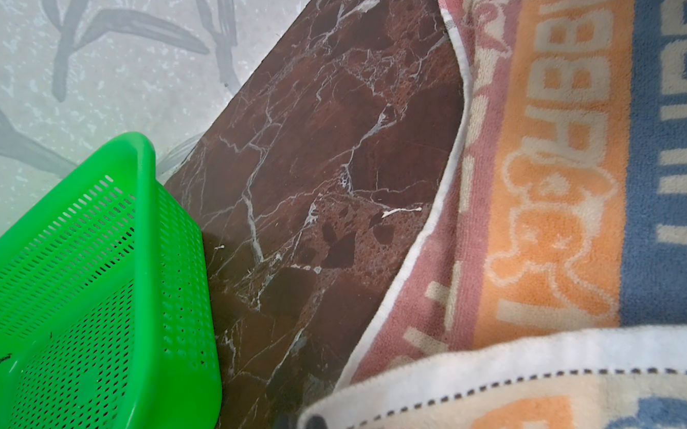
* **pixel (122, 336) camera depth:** 0.300 m
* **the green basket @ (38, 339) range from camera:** 0.360 m
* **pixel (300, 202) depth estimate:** 0.291 m
